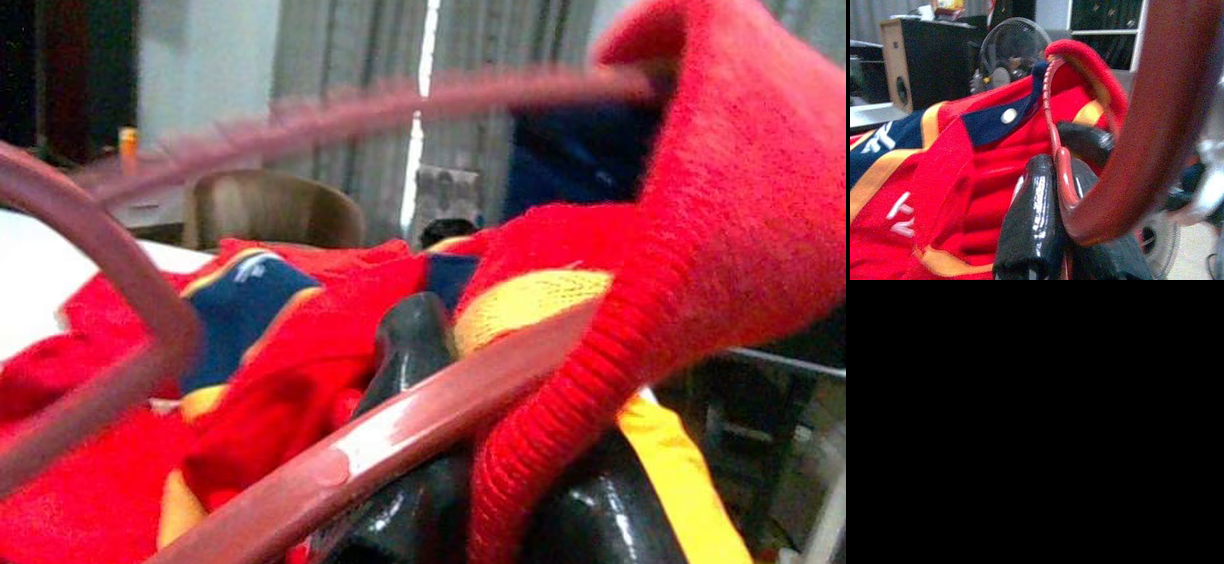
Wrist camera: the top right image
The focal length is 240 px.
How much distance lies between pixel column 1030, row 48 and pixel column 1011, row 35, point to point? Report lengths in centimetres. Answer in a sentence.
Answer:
distance from pixel column 1030, row 48 to pixel column 1011, row 35 is roughly 8.9 cm
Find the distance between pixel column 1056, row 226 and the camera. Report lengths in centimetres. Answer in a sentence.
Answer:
From where the picture was taken, pixel column 1056, row 226 is about 6.0 cm away.
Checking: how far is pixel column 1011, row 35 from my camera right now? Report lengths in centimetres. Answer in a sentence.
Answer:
Pixel column 1011, row 35 lies at roughly 87.0 cm from the camera.
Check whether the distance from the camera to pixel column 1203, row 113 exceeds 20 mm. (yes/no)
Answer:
yes
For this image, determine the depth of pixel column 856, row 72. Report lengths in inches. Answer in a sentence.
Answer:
Pixel column 856, row 72 appears at a camera distance of 40.0 in.
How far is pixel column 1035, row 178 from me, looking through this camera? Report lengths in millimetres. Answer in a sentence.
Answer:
The depth of pixel column 1035, row 178 is 73 mm.
